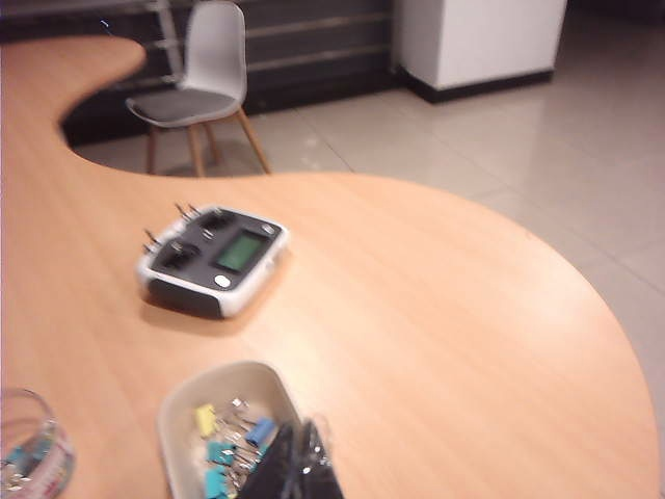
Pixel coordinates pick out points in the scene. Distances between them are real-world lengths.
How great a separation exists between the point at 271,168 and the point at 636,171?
189.6 cm

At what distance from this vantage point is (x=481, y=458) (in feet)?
1.386

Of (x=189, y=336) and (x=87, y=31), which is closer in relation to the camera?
(x=189, y=336)

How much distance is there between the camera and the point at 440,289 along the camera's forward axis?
0.604 meters

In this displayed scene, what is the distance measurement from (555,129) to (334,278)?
8.787 ft

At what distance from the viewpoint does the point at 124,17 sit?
266.0 centimetres

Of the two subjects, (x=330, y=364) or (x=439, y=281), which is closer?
(x=330, y=364)

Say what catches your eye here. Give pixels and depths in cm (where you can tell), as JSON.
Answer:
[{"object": "jar", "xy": [31, 450]}, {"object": "tray", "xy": [178, 417], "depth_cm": 43.4}]

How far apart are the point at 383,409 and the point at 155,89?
2903mm

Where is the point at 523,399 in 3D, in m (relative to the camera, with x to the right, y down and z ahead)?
(0.182, 0.150, 0.469)

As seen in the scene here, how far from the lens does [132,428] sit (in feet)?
1.518

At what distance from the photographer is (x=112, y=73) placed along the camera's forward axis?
4.821 ft

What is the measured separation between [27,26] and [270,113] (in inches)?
56.57

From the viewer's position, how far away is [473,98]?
3313 mm

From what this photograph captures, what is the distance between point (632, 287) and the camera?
5.685 feet

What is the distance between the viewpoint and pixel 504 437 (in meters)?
0.438

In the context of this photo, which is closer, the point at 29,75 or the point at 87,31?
the point at 29,75

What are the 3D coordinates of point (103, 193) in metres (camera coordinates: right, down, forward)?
(-0.418, -0.096, 0.845)
